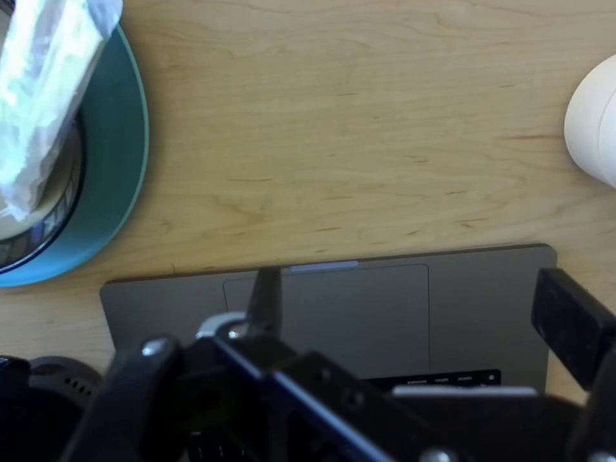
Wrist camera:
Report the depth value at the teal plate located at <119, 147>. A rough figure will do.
The distance between the lens and the teal plate located at <119, 147> is 34 centimetres.
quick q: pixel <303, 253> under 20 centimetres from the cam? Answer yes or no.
No.
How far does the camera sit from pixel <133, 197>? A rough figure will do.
Along the camera's viewing axis, pixel <133, 197> is 35 centimetres out.
